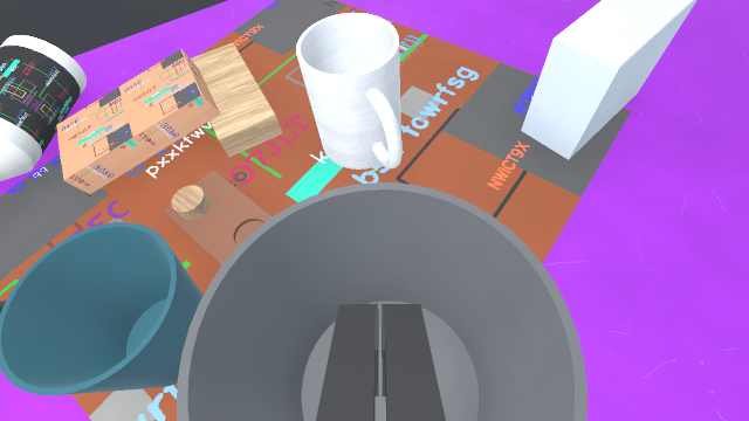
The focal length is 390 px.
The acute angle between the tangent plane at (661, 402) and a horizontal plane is 0 deg.
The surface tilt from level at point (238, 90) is 0 deg.
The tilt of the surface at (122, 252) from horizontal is 80 deg.
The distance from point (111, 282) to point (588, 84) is 33.9 cm.
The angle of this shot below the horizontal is 58 deg.
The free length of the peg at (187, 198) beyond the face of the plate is 1.2 cm.
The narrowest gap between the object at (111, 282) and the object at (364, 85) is 13.5 cm.
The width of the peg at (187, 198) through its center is 2.4 cm.
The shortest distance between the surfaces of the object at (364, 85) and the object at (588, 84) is 10.4 cm.
